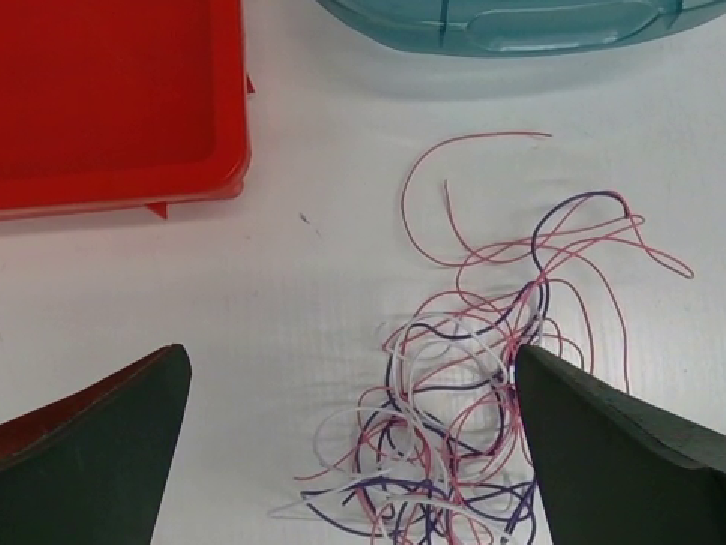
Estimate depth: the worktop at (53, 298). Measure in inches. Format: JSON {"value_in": 12.9}
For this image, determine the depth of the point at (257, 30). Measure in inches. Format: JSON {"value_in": 13.7}
